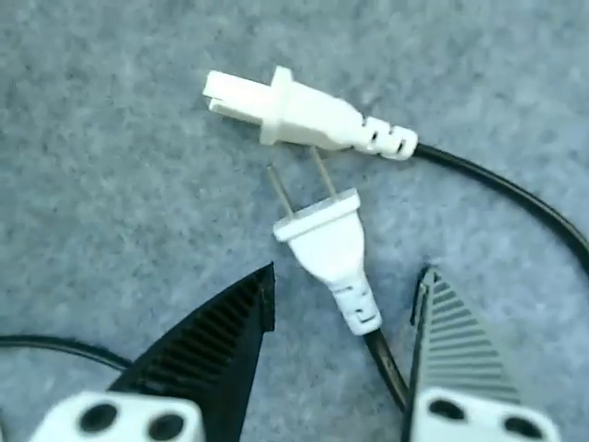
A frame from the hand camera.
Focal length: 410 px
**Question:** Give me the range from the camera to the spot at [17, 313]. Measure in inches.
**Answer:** Approx. 4.9 in

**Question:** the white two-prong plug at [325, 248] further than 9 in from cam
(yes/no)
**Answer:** No

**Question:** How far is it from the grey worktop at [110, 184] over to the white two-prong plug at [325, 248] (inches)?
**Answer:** Approx. 2.4 in

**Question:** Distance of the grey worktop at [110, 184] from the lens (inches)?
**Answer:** Approx. 4.5 in

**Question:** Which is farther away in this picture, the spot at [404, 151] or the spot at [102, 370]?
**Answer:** The spot at [102, 370]

